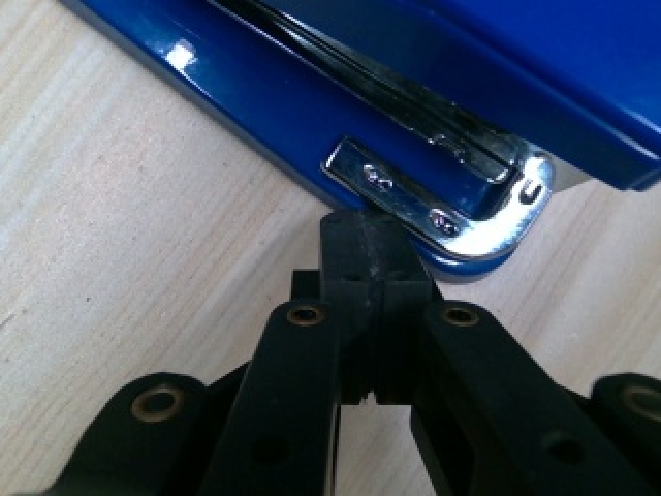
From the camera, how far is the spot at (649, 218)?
12.1 cm from the camera.
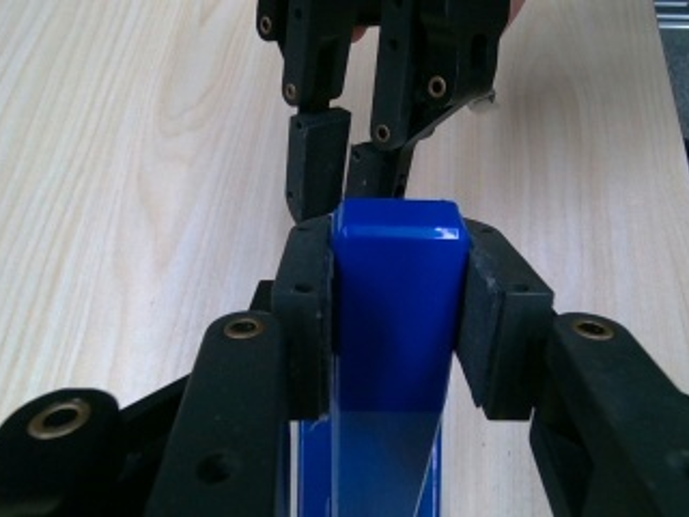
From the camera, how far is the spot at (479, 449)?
17.4 cm from the camera.
